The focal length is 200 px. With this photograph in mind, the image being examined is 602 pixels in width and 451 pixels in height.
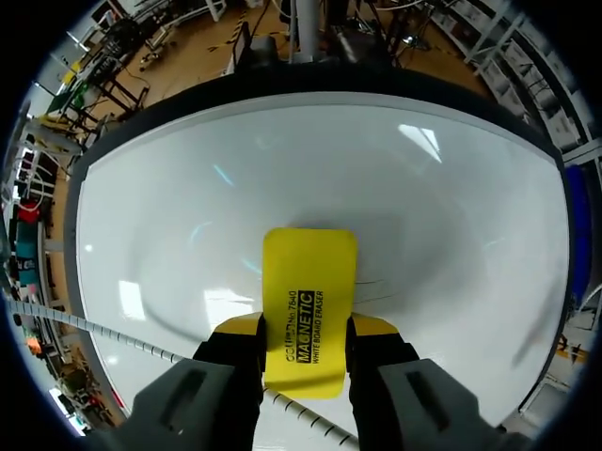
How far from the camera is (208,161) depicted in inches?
5.36

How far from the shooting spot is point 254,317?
0.089 meters

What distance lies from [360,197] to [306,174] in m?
0.040

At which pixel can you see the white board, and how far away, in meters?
[178, 197], 0.135 meters

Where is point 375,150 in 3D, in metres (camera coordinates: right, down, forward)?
(0.051, -0.058, 0.130)

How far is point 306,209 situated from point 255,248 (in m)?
0.042

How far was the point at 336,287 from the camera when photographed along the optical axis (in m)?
0.090

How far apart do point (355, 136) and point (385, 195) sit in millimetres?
49

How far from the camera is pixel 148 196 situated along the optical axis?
13.7cm

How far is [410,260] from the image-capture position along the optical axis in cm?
12.3

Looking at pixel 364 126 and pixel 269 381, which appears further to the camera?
pixel 364 126

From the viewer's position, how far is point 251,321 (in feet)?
0.279

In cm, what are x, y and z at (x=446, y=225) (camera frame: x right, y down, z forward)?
(10.7, -0.4, 12.4)

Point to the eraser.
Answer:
(309, 291)

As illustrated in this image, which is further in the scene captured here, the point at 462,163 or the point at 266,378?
the point at 462,163

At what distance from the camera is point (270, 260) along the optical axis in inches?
3.61

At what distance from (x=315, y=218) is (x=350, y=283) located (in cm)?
5.2

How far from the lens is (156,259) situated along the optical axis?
132 millimetres
